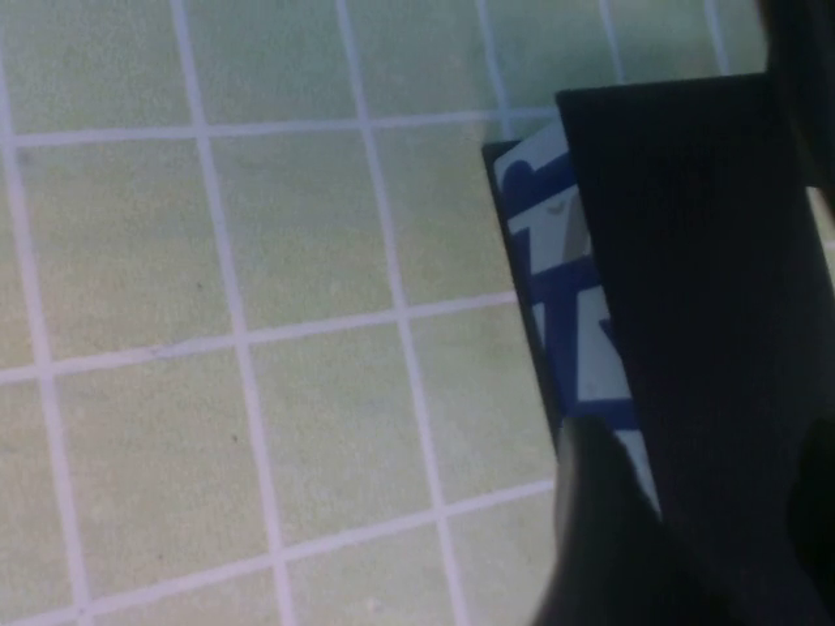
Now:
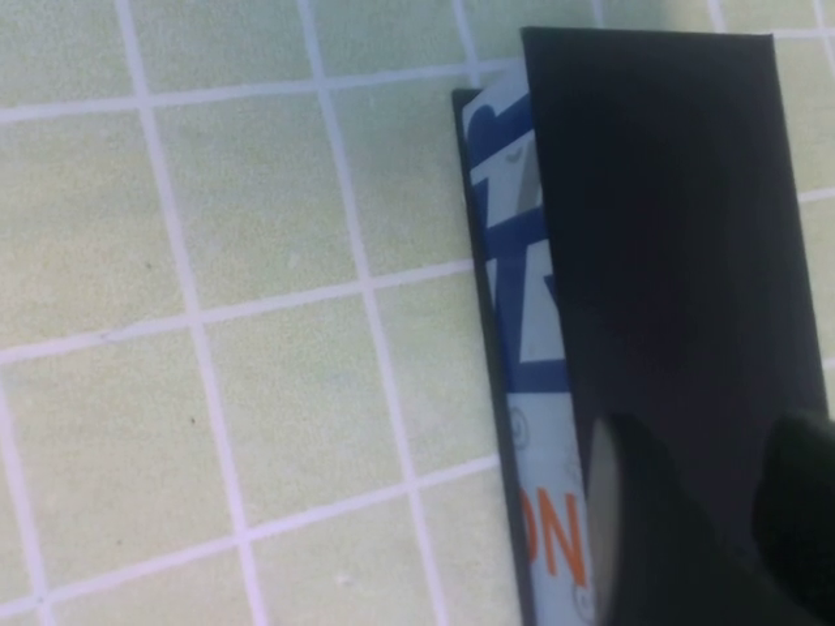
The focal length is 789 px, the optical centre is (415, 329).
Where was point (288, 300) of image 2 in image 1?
[329, 325]
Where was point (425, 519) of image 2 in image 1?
[454, 545]
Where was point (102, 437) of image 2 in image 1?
[148, 451]
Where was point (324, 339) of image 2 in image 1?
[361, 364]
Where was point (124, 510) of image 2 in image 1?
[166, 524]
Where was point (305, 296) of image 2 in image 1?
[345, 322]
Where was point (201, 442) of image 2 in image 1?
[242, 460]
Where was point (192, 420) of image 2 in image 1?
[234, 438]
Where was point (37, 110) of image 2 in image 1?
[100, 134]
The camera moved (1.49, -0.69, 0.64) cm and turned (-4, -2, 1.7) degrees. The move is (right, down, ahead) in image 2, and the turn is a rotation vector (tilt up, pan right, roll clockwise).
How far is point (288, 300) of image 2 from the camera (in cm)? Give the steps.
Match in image 1: (329, 325)
Lens distortion: small
Without the rotation = (329, 325) rotated by (4, 2, -1.7) degrees = (356, 272)
Parallax in x = 356 - 288 = 68 px
Pixels from centre = 356 - 415 = -59 px
Depth = (focal length * move right - pixels from centre * move ahead) / parallax = (789 * 1.49 - (-59) * 0.64) / 68 = (1175.61 - (-37.76)) / 68 = 1213.37 / 68 = 17.8 cm
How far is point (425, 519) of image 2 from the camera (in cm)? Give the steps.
Match in image 1: (454, 545)
Lens distortion: small
Without the rotation = (454, 545) rotated by (4, 2, -1.7) degrees = (486, 486)
Parallax in x = 486 - 425 = 61 px
Pixels from centre = 486 - 415 = 71 px
Depth = (focal length * move right - pixels from centre * move ahead) / parallax = (789 * 1.49 - 71 * 0.64) / 61 = (1175.61 - 45.44) / 61 = 1130.17 / 61 = 18.5 cm
